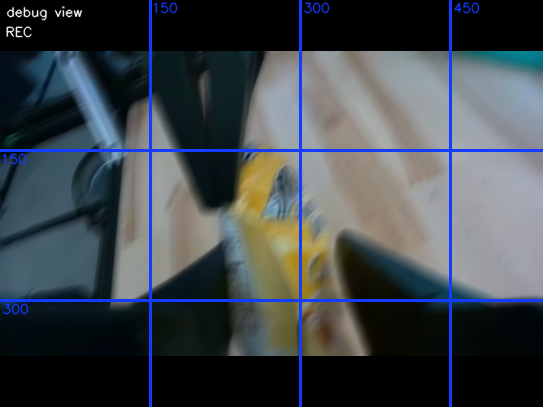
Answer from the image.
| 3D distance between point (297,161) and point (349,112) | 8 centimeters. |
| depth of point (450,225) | 20 centimeters. |
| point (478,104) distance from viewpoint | 25 centimeters. |
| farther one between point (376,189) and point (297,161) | Point (297,161). |
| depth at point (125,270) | 27 centimeters. |
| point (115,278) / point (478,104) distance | 37 centimeters. |
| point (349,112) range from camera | 29 centimeters. |
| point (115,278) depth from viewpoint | 26 centimeters. |
